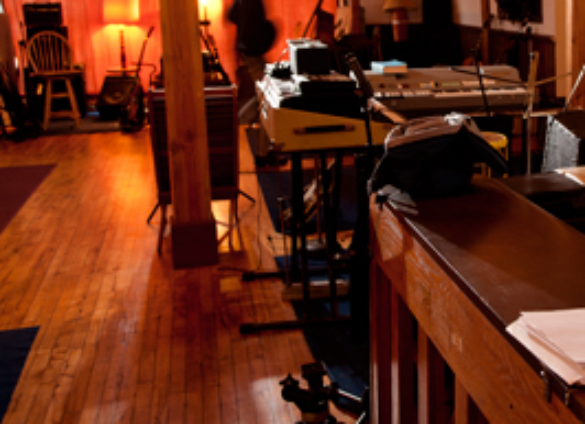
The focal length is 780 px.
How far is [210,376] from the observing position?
3500mm

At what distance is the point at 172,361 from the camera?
3.67 meters

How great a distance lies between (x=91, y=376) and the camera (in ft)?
11.8

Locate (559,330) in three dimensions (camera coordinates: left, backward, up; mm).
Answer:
(-404, -1171, -182)

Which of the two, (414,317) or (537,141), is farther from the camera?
(537,141)

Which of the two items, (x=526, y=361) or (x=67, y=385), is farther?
(x=67, y=385)

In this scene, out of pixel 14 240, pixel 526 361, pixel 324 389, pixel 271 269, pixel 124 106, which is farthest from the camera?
pixel 124 106

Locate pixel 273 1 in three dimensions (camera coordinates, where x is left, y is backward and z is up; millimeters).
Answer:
(276, -11274, 3048)

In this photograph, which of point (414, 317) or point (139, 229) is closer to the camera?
point (414, 317)

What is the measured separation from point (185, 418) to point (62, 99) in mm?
8925

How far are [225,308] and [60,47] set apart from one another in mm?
7034

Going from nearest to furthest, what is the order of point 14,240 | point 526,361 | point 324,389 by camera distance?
point 526,361
point 324,389
point 14,240

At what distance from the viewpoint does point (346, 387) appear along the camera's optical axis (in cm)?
331

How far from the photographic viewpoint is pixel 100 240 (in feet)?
18.0

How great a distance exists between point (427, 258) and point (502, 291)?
33cm

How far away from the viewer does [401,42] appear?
10939 millimetres

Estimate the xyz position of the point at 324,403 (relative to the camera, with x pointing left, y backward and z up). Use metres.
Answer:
(-0.07, -1.72, -0.40)

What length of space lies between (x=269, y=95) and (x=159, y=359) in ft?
4.55

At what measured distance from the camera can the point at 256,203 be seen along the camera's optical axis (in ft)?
20.5

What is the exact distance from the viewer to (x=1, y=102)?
974 centimetres

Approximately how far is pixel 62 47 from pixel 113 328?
22.8 ft

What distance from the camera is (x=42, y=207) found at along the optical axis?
21.1 feet

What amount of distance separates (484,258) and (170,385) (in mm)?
2148
